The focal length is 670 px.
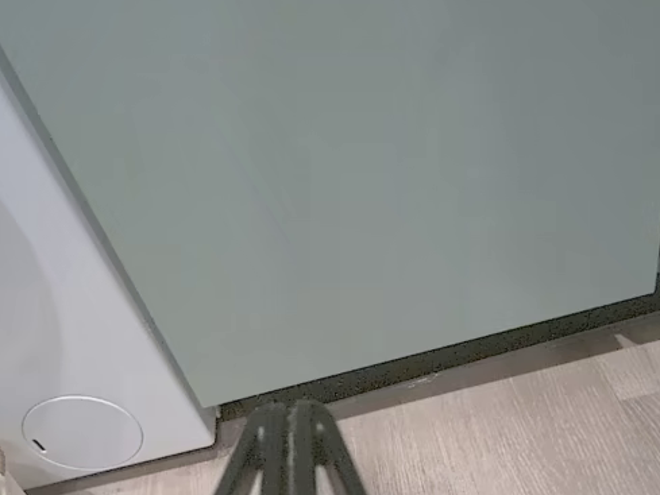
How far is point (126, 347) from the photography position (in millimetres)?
550

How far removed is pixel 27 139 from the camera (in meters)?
0.437

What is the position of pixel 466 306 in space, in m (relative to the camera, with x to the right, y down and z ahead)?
(0.117, 0.053, 0.576)

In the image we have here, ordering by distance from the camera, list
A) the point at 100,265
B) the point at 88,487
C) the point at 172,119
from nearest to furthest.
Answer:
the point at 172,119
the point at 100,265
the point at 88,487

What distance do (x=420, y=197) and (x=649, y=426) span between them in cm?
30.4

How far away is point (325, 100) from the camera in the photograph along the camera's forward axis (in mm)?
453

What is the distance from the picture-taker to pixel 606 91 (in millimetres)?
479

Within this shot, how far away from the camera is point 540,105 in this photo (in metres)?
0.478

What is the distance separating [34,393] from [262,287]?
233 millimetres

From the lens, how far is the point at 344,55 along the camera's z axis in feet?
1.438

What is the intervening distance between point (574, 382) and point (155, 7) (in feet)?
1.636

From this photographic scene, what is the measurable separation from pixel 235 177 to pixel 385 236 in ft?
0.414

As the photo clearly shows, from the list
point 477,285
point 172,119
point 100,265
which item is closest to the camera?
point 172,119

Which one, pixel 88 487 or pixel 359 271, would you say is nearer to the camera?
pixel 359 271

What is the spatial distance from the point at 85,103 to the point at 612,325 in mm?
543

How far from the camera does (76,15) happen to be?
1.310 feet

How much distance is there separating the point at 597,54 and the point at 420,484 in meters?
0.375

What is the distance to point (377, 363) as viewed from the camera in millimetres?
603

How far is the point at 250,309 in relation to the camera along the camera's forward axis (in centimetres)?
54.4

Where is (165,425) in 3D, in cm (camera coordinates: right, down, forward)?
(-15.9, 17.2, 61.4)

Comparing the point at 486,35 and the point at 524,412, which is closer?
the point at 486,35

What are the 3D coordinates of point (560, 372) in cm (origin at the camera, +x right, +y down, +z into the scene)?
(23.0, 12.6, 65.9)

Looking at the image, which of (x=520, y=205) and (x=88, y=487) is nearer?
(x=520, y=205)
